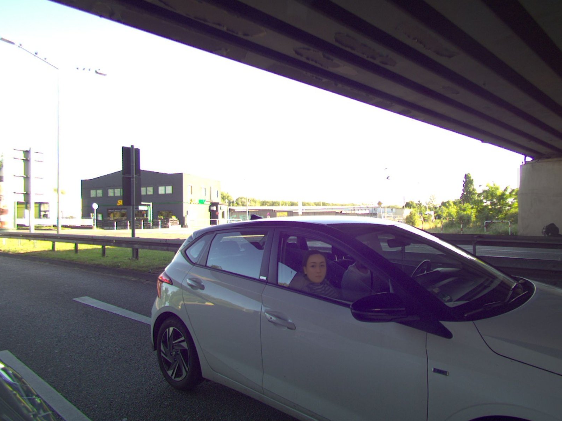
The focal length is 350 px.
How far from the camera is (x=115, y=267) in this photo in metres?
9.50

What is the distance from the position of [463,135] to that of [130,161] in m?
13.6

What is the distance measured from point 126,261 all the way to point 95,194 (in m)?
49.1

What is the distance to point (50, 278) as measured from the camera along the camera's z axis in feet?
29.1

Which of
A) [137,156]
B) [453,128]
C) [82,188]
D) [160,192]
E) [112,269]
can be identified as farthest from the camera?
[82,188]

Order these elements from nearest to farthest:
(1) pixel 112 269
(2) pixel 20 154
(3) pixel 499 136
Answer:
(1) pixel 112 269, (3) pixel 499 136, (2) pixel 20 154

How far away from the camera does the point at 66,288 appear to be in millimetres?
7585

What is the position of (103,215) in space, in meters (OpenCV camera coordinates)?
(-26.05, 0.71, 52.63)

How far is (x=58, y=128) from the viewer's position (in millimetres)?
19708

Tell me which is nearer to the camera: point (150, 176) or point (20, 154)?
point (20, 154)

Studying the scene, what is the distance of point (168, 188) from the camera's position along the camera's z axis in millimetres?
49161

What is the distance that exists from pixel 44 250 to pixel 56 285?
8532 millimetres

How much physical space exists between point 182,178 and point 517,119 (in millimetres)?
41929

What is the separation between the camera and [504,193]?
46.9 meters

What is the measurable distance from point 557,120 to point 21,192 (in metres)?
27.5

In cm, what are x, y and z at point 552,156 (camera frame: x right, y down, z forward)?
(1634, -315, 2045)

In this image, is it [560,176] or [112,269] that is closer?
[112,269]

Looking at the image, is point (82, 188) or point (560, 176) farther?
point (82, 188)

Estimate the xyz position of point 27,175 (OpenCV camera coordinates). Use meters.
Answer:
(-15.15, -2.04, 21.61)

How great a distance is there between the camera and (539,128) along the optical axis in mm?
14506

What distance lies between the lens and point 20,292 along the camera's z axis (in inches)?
286

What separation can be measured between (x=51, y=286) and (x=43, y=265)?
4702mm

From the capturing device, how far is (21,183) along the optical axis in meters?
21.4
